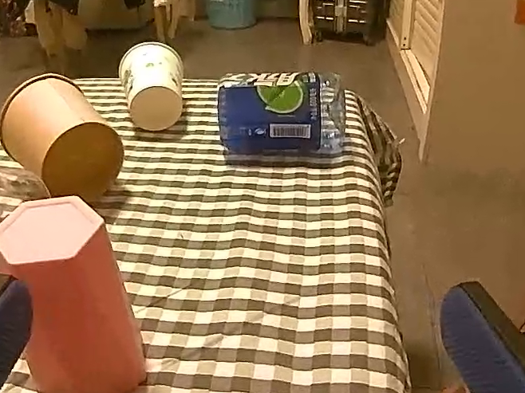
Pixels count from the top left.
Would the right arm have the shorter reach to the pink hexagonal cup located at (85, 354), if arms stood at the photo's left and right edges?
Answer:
no
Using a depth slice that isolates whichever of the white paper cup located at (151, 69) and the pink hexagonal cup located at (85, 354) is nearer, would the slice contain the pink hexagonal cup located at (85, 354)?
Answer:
yes
